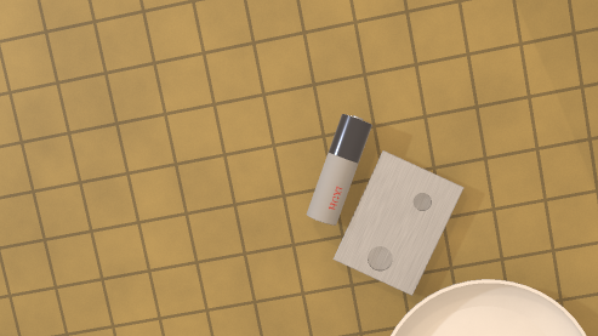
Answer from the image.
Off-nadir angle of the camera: 9°
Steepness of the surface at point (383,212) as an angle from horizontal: 0°
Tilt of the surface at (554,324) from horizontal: 23°
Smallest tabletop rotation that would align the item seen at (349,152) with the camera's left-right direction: 70°
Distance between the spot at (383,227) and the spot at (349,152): 2 in
